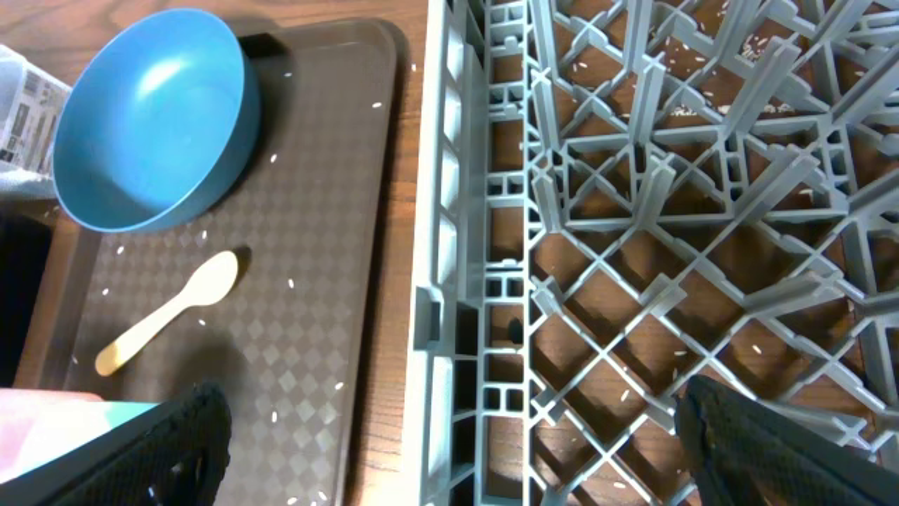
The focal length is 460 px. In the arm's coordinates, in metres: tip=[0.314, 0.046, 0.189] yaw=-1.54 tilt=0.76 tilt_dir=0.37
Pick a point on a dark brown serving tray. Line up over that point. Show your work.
Dark brown serving tray: pixel (273, 342)
Spot straight below the gripper: (541, 394)
Offset right in the picture ~ -0.196 m
Offset up in the picture ~ 0.033 m
Picture right, in the arm's axes = (cos(yaw), sin(yaw)) = (cos(-1.54), sin(-1.54)) = (0.031, -1.000)
Picture up, in the arm's axes = (-sin(yaw), cos(yaw)) = (1.000, 0.031)
Move = offset right * picture right + offset up * picture up = -0.196 * (0.031, -1.000) + 0.033 * (1.000, 0.031) = (0.027, 0.197) m
New position = tip + move = (0.314, 0.046) + (0.027, 0.197) = (0.341, 0.243) m
Distance to move = sqrt(0.027**2 + 0.197**2) = 0.199 m
Lined up before the move (within 0.02 m)? 0.199 >= 0.02, so no
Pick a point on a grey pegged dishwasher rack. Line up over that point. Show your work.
Grey pegged dishwasher rack: pixel (482, 30)
Spot straight below the gripper: (541, 394)
Offset right in the picture ~ -0.030 m
Offset up in the picture ~ 0.256 m
Picture right, in the arm's axes = (cos(yaw), sin(yaw)) = (cos(-1.54), sin(-1.54)) = (0.031, -1.000)
Picture up, in the arm's axes = (-sin(yaw), cos(yaw)) = (1.000, 0.031)
Move = offset right * picture right + offset up * picture up = -0.030 * (0.031, -1.000) + 0.256 * (1.000, 0.031) = (0.255, 0.038) m
New position = tip + move = (0.314, 0.046) + (0.255, 0.038) = (0.569, 0.084) m
Distance to move = sqrt(0.255**2 + 0.038**2) = 0.258 m
Lined up before the move (within 0.02 m)? 0.258 >= 0.02, so no
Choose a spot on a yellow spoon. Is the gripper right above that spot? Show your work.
Yellow spoon: pixel (214, 279)
Spot straight below the gripper: (541, 394)
Offset right in the picture ~ -0.254 m
Offset up in the picture ~ 0.082 m
Picture right, in the arm's axes = (cos(yaw), sin(yaw)) = (cos(-1.54), sin(-1.54)) = (0.031, -1.000)
Picture up, in the arm's axes = (-sin(yaw), cos(yaw)) = (1.000, 0.031)
Move = offset right * picture right + offset up * picture up = -0.254 * (0.031, -1.000) + 0.082 * (1.000, 0.031) = (0.074, 0.257) m
New position = tip + move = (0.314, 0.046) + (0.074, 0.257) = (0.388, 0.303) m
Distance to move = sqrt(0.074**2 + 0.257**2) = 0.267 m
Lined up (within 0.02 m)? 0.267 >= 0.02, so no
